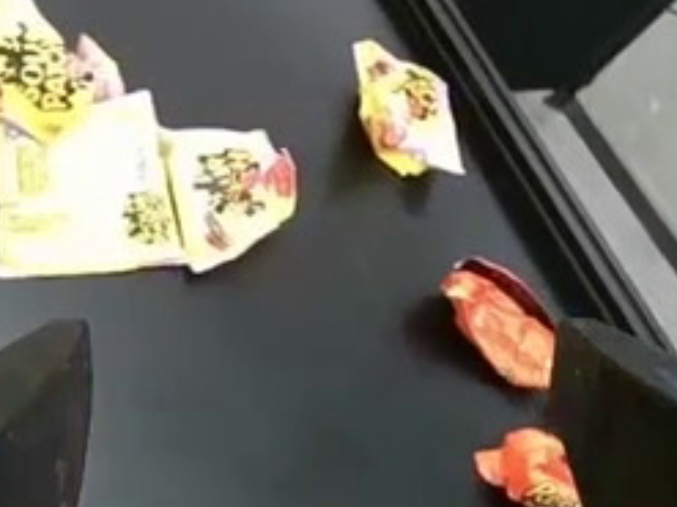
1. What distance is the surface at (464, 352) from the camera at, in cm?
Roughly 42.8 cm.
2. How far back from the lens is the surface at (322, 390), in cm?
Roughly 37.9 cm.
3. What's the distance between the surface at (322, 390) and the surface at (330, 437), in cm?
Roughly 2.0 cm.
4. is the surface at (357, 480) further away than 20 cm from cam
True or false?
True.
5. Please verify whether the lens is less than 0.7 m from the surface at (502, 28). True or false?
False.
